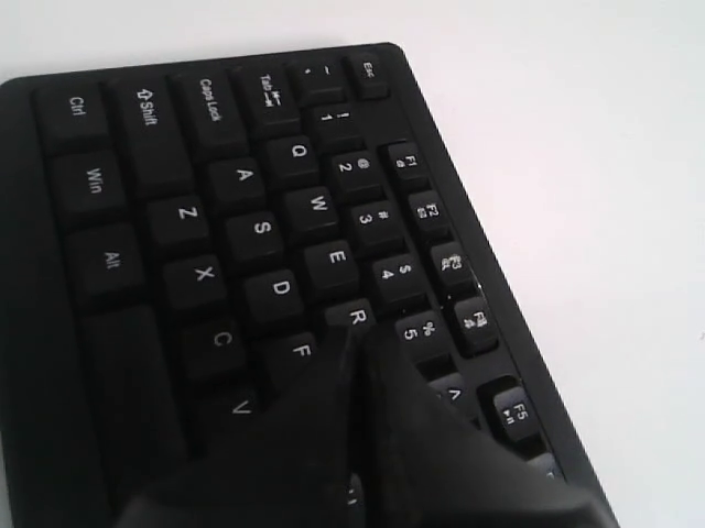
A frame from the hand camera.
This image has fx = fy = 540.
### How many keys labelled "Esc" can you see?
There is one key labelled "Esc".

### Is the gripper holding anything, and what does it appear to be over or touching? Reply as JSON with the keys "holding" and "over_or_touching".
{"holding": null, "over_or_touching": "black keyboard"}

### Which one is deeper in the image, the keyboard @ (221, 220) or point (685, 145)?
point (685, 145)

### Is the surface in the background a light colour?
Yes, it's whitish.

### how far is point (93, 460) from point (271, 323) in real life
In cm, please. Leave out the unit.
5.2

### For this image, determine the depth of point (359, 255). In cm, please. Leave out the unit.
16.7

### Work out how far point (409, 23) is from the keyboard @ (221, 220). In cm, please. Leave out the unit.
13.9

